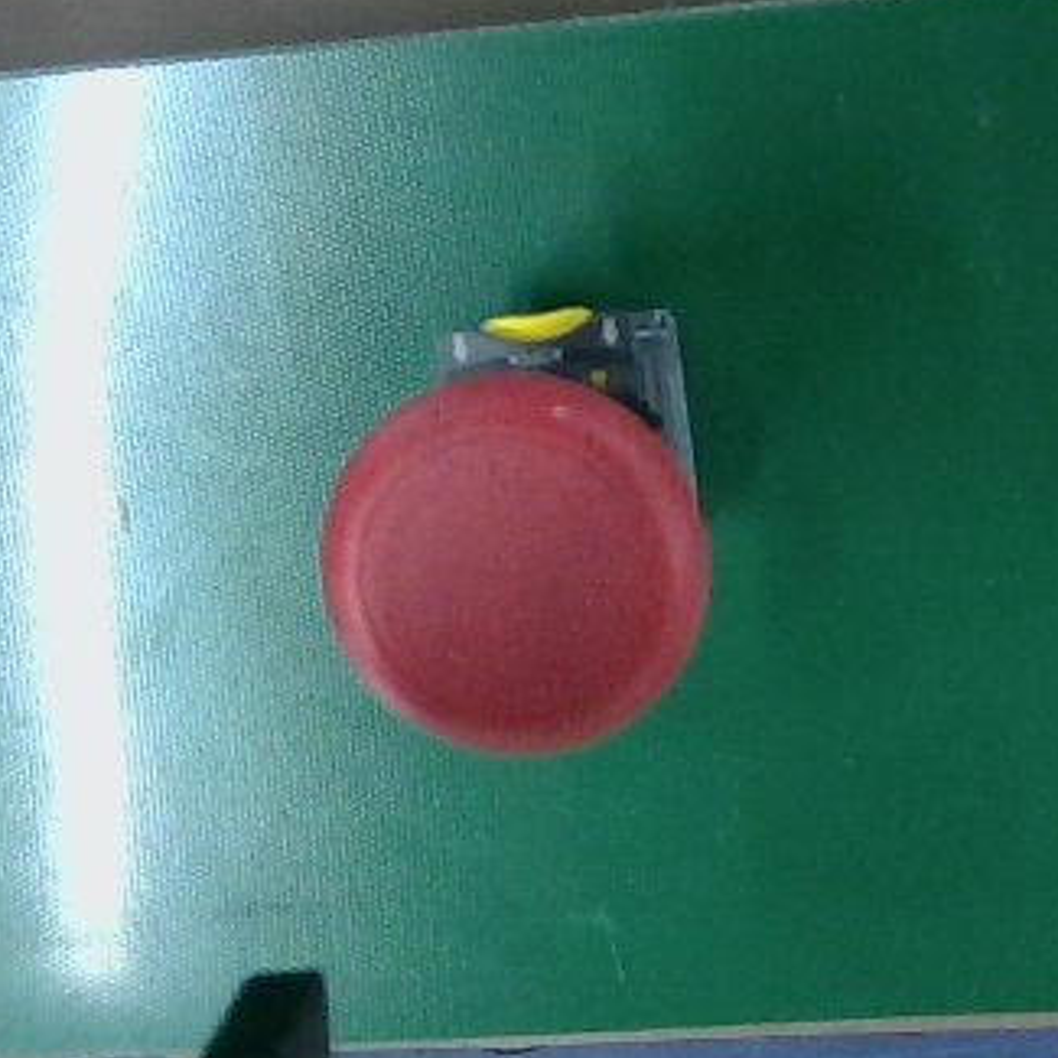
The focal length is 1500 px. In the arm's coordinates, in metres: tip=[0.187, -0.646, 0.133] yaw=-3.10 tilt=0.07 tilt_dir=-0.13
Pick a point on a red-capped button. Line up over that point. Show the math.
Red-capped button: at (512, 545)
Where the gripper would land: (781, 807)
Error right in the picture ≈ -0.030 m
Error up in the picture ≈ 0.047 m
Picture right, in the arm's axes = (cos(yaw), sin(yaw)) = (cos(-3.10), sin(-3.10)) = (-0.999, -0.042)
Picture up, in the arm's axes = (-sin(yaw), cos(yaw)) = (0.042, -0.999)
Move = error right × picture right + error up × picture up = -0.030 × (-0.999, -0.042) + 0.047 × (0.042, -0.999) = (0.032, -0.046) m
Target = tip + move = (0.187, -0.646) + (0.032, -0.046) = (0.219, -0.692) m
Distance to move = √(0.032² + (-0.046)²) = 0.056 m
Lined up before the move (within 0.02 m)? 0.056 ≥ 0.02, so no
